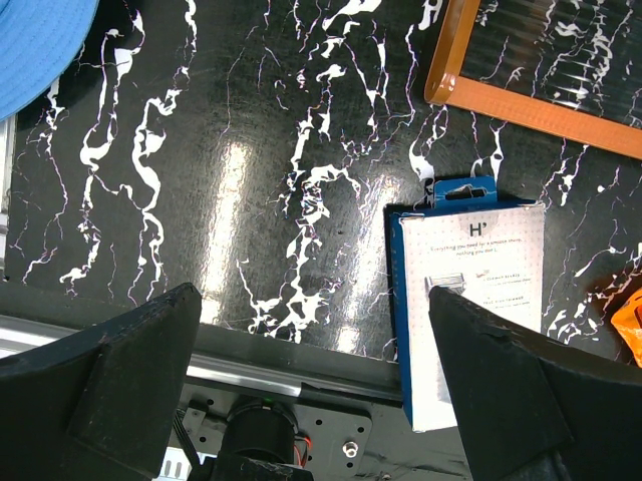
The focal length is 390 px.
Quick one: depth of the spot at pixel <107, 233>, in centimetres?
32.0 centimetres.

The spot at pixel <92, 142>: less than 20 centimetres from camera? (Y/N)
N

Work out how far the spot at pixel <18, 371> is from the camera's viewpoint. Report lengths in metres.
Depth: 0.063 metres.

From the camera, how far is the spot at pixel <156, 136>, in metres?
Its depth is about 0.305 metres.

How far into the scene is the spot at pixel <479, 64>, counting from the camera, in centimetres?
Around 30.3 centimetres.

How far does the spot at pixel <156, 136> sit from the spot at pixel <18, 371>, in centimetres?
About 27.6 centimetres apart.

